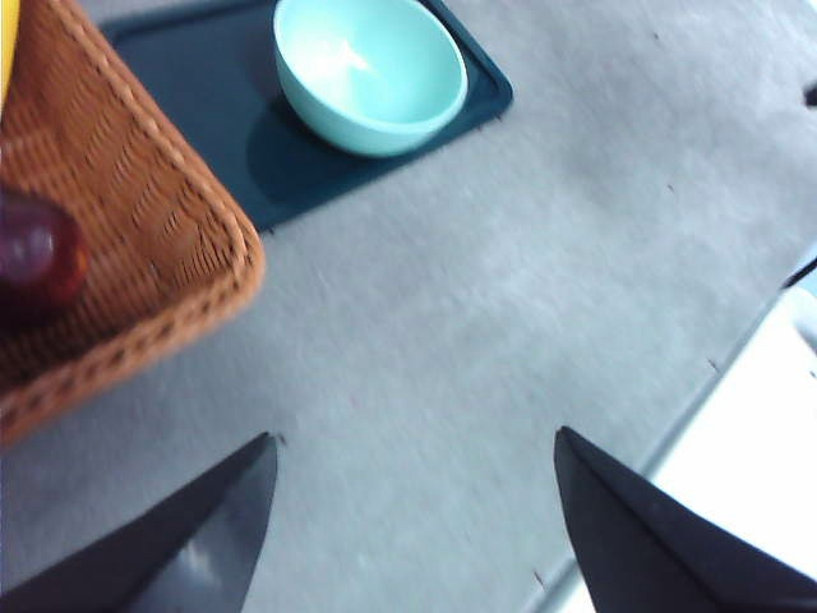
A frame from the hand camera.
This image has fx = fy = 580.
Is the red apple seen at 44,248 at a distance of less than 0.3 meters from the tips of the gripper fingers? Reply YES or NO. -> YES
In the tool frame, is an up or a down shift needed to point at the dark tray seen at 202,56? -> up
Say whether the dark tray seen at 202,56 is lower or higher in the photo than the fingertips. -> higher
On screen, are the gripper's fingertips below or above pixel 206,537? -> above
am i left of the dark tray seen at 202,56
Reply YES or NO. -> NO
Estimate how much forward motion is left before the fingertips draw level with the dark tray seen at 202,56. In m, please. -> ~0.300 meters
